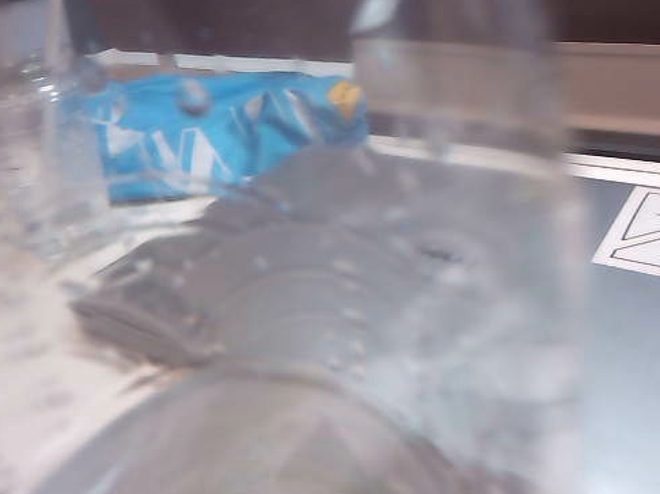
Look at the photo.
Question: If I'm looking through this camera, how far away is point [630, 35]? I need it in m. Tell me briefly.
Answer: The depth is 0.497 meters.

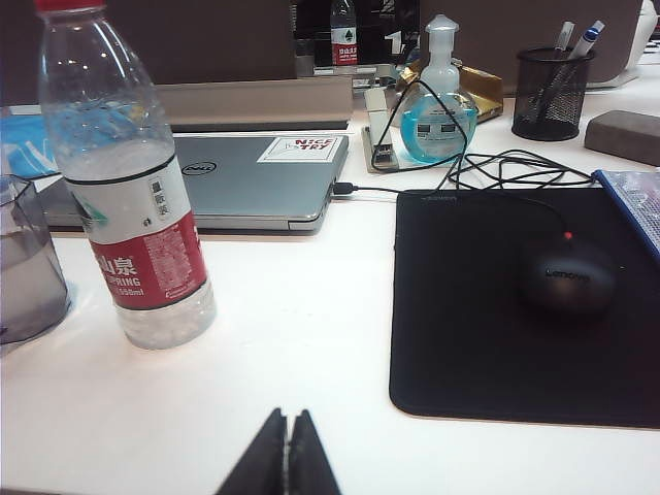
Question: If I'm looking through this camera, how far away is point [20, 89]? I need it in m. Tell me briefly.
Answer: The depth is 0.873 meters.

